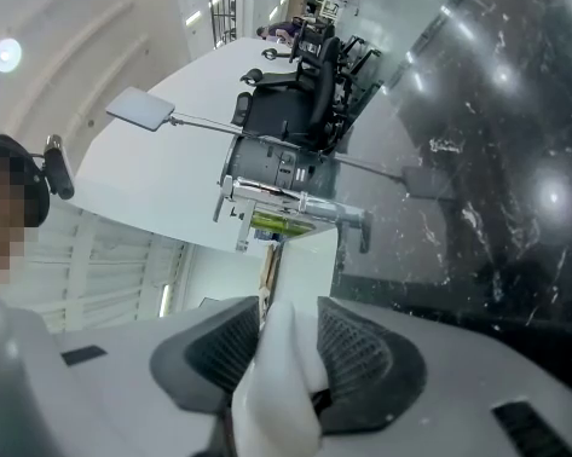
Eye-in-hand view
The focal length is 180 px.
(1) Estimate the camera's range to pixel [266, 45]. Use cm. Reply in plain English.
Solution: The depth of pixel [266, 45] is 240.1 centimetres.
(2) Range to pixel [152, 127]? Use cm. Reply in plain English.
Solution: The estimated depth of pixel [152, 127] from the camera is 86.7 centimetres.
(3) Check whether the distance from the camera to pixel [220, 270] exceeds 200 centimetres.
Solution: yes
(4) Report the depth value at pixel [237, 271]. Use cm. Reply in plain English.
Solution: Seen from the camera, pixel [237, 271] lies at a depth of 443.0 centimetres.
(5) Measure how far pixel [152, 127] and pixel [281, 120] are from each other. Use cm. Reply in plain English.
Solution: Taking depth into account, pixel [152, 127] and pixel [281, 120] are 97.1 centimetres apart.
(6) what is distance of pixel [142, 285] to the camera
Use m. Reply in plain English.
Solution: Pixel [142, 285] is at a depth of 2.738 metres.
